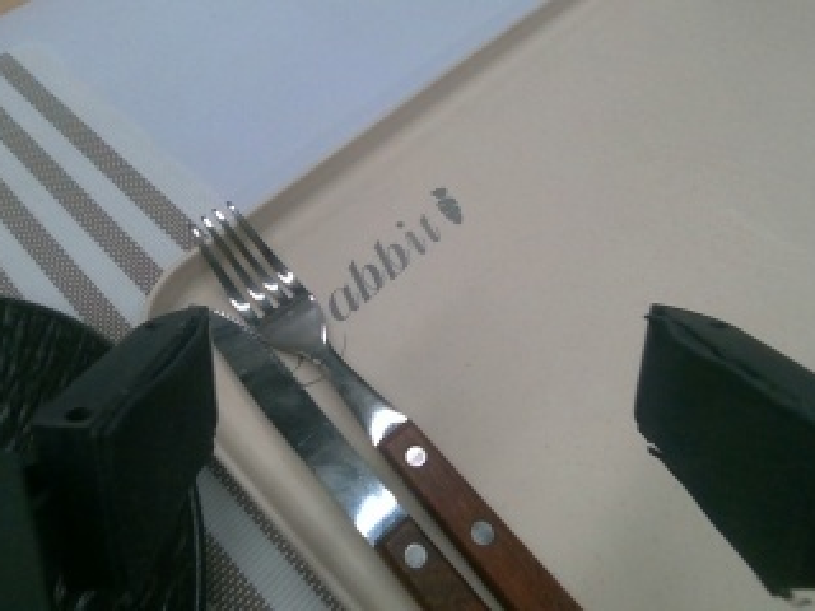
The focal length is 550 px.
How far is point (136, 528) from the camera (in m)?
0.073
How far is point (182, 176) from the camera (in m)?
0.243
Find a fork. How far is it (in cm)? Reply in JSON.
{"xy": [276, 306], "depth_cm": 20.1}
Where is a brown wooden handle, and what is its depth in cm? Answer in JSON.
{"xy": [513, 574], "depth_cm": 14.5}
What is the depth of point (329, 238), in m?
0.217
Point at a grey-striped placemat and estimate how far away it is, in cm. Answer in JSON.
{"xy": [6, 194], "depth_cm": 24.3}
